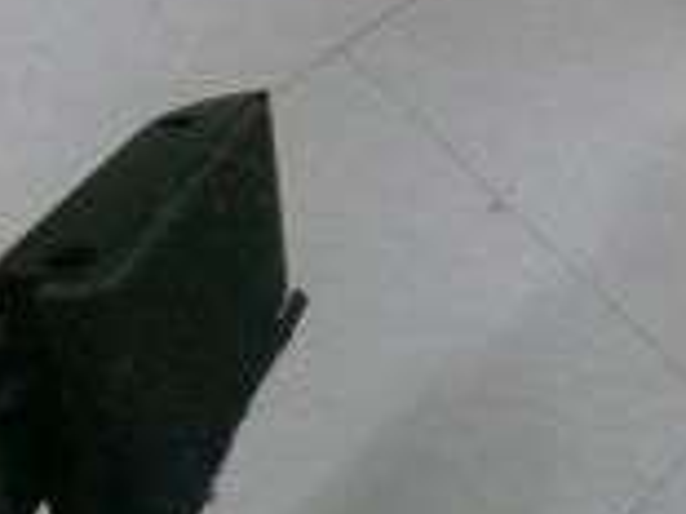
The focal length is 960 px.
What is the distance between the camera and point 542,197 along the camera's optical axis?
6.21 inches

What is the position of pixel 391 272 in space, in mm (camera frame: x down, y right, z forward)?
(2, 8, 155)

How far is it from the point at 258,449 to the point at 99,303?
2.82 inches

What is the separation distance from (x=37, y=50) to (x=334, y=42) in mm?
52

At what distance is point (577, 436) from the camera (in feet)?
0.456

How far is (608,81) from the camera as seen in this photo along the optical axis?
0.546 ft

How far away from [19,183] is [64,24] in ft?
0.109

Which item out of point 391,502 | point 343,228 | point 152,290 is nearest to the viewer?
point 152,290

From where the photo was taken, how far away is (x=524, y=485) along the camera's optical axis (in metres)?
0.137

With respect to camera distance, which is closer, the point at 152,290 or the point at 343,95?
the point at 152,290

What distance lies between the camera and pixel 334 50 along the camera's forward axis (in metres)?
0.176

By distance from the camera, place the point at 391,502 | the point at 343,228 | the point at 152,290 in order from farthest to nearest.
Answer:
1. the point at 343,228
2. the point at 391,502
3. the point at 152,290

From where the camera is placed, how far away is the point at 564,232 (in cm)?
15.4

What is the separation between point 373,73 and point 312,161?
0.021m

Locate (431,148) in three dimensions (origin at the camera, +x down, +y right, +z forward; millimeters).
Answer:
(-18, 15, 164)

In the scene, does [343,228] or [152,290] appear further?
[343,228]

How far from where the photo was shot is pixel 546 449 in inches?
5.46

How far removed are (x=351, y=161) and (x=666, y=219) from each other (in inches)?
2.11

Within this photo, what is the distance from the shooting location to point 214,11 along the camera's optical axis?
182 millimetres

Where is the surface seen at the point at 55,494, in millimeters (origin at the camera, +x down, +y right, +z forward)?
(19, -23, 85)

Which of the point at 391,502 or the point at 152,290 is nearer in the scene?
the point at 152,290

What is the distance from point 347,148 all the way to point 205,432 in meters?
0.082

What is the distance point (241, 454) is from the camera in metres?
0.145
